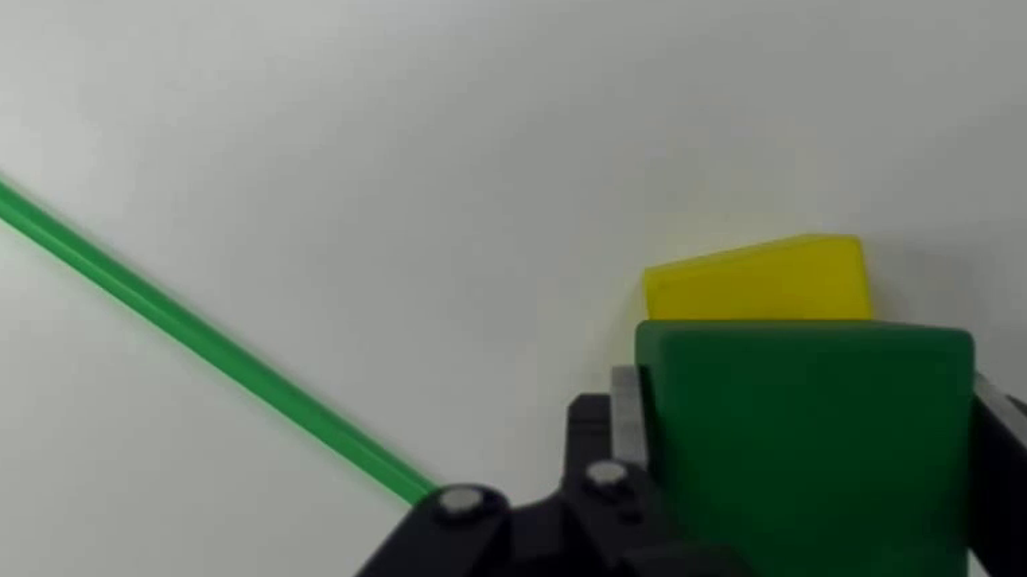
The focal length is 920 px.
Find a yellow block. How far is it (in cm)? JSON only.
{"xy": [793, 279], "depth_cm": 20.7}
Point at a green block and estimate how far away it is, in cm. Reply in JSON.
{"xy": [812, 409], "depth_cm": 14.9}
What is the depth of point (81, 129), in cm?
25.6
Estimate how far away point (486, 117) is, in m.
0.25
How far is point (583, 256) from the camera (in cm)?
25.7
